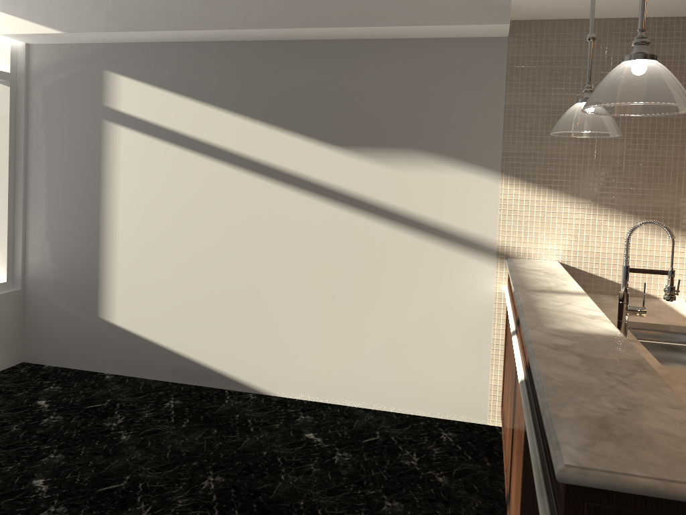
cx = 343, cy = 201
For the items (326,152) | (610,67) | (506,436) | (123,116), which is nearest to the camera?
(506,436)

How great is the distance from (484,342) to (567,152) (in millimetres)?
1315

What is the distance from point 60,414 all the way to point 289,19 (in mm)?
2879

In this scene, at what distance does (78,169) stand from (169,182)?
78 cm

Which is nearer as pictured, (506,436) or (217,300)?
(506,436)

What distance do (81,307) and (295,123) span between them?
2201mm

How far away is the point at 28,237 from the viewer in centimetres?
463

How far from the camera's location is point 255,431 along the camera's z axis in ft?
11.8

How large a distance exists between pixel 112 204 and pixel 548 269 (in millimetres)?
3112

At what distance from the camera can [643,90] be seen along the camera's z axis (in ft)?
5.57

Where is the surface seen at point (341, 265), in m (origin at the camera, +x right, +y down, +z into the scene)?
(-0.01, 0.44, 4.03)

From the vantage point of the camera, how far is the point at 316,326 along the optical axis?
409cm

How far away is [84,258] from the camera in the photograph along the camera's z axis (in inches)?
178

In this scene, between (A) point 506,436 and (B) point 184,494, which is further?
(A) point 506,436

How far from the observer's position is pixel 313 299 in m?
4.09

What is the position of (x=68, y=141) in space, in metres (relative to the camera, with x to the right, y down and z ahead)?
(-2.09, -0.46, 4.51)

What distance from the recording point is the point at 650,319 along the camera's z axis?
300 centimetres

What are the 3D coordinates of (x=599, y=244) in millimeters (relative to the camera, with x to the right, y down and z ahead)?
(1576, 263, 3638)

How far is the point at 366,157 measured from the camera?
3.97 meters

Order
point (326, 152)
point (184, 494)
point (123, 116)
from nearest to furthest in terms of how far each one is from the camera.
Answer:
point (184, 494) → point (326, 152) → point (123, 116)

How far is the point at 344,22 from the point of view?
144 inches

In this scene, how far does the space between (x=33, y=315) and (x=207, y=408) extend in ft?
5.75

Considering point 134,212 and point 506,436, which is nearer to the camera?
point 506,436
